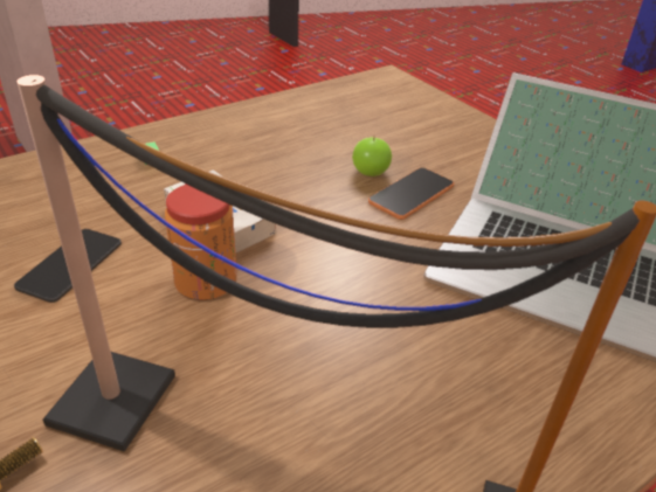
How far does the bolt located at [2, 468] lie from the point of view of this shot (cm)?
60.5 cm

The surface at [351, 238] further away than the phone located at [411, 193]?
No

Please report the distance between the lens and the surface at [206, 262]. Measure in cm.
79.3 cm

Order the laptop located at [585, 182] and the jar located at [207, 230] by distance to the camera: which is closest?
The jar

